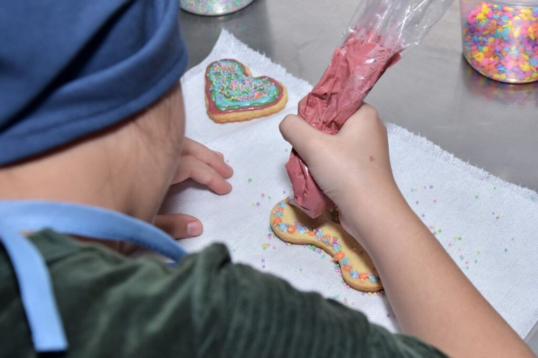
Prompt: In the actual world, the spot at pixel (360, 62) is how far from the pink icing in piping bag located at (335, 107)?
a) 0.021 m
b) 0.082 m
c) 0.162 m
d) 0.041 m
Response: d) 0.041 m

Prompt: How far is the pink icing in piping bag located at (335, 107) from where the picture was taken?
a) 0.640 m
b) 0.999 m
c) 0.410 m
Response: a) 0.640 m

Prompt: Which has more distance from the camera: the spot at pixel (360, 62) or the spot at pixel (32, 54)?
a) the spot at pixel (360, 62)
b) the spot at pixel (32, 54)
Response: a) the spot at pixel (360, 62)

